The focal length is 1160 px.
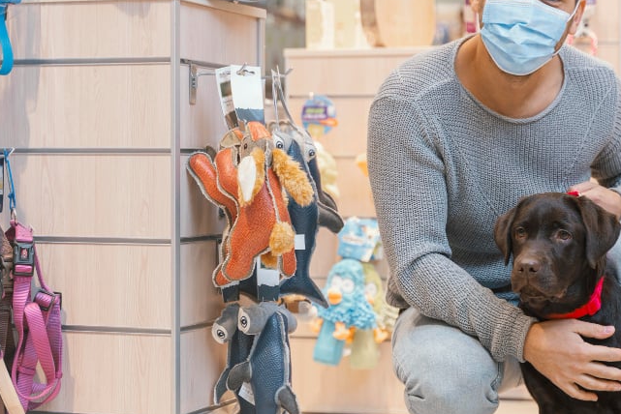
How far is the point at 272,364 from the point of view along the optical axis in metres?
2.53

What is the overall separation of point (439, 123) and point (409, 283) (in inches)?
13.5

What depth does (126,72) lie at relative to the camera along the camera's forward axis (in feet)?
8.14

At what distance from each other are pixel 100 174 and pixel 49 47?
0.97 feet

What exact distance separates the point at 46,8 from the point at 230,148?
513 millimetres

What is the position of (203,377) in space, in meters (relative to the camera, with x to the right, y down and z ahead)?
(-0.24, 0.38, 2.57)

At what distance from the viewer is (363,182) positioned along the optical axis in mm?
3904

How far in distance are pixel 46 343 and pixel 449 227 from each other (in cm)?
90

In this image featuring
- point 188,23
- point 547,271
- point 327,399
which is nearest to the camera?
point 547,271

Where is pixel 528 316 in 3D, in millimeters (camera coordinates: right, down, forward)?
(428, 216, 2252)

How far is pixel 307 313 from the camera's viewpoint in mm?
3981

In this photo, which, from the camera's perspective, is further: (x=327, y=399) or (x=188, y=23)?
(x=327, y=399)

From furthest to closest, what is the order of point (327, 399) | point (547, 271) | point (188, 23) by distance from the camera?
point (327, 399), point (188, 23), point (547, 271)

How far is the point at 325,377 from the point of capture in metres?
3.91

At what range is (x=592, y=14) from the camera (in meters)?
4.27

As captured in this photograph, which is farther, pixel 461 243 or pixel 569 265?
pixel 461 243

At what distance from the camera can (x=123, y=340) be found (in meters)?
2.49

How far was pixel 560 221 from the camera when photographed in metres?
2.15

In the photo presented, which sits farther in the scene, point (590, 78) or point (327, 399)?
point (327, 399)

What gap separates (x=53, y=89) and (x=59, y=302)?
1.51 ft

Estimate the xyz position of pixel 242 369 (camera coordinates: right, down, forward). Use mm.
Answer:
(-149, 356, 2540)

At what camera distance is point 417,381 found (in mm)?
2354

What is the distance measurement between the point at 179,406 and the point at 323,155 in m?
1.37
